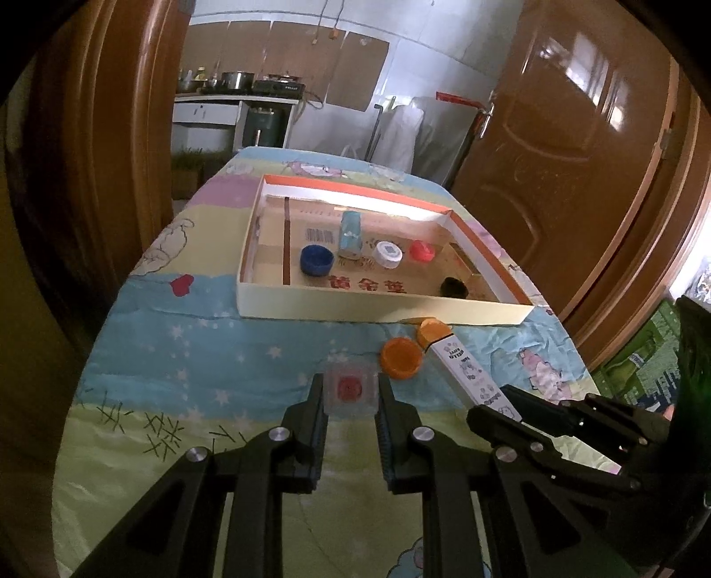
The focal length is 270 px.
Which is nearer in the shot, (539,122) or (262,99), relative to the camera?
(539,122)

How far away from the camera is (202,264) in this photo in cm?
21.3

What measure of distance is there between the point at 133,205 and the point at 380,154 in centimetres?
151.0

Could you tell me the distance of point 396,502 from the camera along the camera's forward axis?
0.410 ft

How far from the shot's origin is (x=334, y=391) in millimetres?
108

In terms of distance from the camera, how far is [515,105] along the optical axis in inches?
26.33

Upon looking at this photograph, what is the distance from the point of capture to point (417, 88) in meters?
1.579

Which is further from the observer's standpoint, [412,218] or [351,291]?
[412,218]

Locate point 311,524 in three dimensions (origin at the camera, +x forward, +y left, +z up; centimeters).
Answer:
(10.6, 2.1, -10.8)

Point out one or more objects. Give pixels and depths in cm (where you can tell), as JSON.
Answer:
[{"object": "blue cap", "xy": [317, 259], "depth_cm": 23.7}, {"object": "black cap", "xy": [453, 287], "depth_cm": 27.3}, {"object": "red cap", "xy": [421, 251], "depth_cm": 30.1}, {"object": "white cap", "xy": [388, 254], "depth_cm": 27.2}, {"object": "shallow cardboard tray", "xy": [356, 307], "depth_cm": 20.3}, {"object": "clear floral lip box", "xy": [351, 388]}]

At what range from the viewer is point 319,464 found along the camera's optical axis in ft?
0.247

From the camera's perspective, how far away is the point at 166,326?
160 mm

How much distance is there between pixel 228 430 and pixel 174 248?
0.600 ft

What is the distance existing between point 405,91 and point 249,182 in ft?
6.694

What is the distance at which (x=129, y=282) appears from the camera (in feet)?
0.569

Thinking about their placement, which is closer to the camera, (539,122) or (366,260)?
(366,260)

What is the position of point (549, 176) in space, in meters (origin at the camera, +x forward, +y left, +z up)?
(0.581, -0.583, 0.398)

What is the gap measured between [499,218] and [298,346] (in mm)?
914
